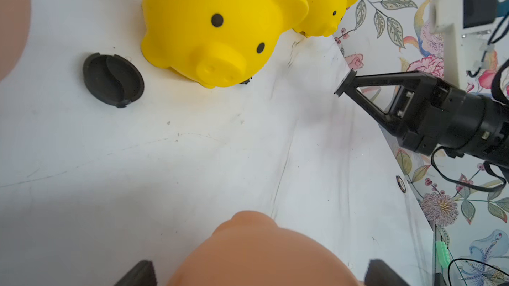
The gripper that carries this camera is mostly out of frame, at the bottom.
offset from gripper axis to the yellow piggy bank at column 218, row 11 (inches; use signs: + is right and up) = (-1.0, 3.5)
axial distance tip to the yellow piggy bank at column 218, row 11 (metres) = 0.098
